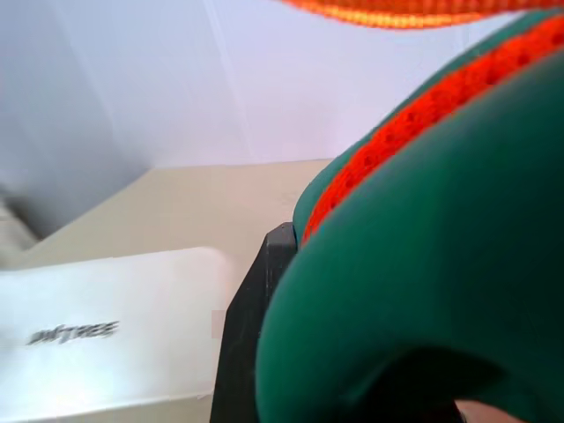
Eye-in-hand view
The surface at column 448, row 169 from the surface at column 410, row 221, distance? In cm, please. Round it. Format: JSON
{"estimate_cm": 1}
Find which of the surface at column 414, row 211 and the surface at column 272, row 236 lies farther from the camera. Format: JSON
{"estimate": "surface at column 272, row 236"}
10 cm — is the surface at column 410, row 221 closer than that to the camera? Format: JSON
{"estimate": true}
I need to know: is the surface at column 275, row 365 over 3 cm from the camera? Format: JSON
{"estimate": true}
